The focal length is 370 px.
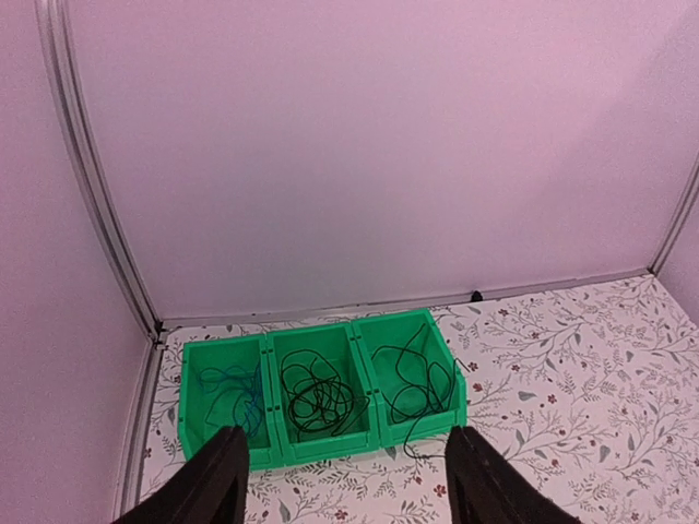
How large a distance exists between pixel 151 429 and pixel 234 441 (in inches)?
19.32

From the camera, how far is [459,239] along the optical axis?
620mm

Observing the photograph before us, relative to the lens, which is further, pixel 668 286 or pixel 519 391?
pixel 668 286

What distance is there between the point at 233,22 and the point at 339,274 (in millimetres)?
425

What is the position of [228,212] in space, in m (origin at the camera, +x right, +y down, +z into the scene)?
(-0.172, -0.066, 0.528)

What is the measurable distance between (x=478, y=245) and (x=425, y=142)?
231 mm

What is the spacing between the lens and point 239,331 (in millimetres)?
610

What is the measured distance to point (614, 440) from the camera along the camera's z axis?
421mm

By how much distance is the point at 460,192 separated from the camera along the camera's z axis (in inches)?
22.09

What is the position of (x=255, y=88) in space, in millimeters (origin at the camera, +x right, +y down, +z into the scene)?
(-113, -210, 424)

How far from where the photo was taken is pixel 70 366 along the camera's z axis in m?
0.373

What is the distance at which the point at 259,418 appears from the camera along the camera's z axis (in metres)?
0.478

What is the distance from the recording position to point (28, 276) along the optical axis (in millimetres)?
313

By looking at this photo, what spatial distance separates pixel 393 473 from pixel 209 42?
58.4 centimetres

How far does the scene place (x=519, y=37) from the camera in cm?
41.2

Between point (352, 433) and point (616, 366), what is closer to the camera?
point (352, 433)

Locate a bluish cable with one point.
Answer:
(232, 390)

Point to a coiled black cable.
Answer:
[315,395]

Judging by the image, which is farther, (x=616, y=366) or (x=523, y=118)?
(x=616, y=366)
